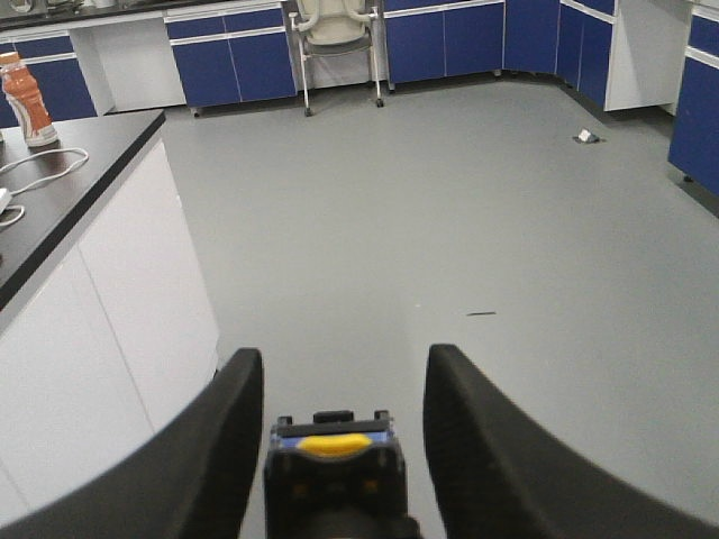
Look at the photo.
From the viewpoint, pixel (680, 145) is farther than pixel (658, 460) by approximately 104 centimetres.
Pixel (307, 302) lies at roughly 192 centimetres from the camera.
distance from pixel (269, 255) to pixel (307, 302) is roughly 39 centimetres
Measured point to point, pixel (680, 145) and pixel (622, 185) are 26 centimetres apart.
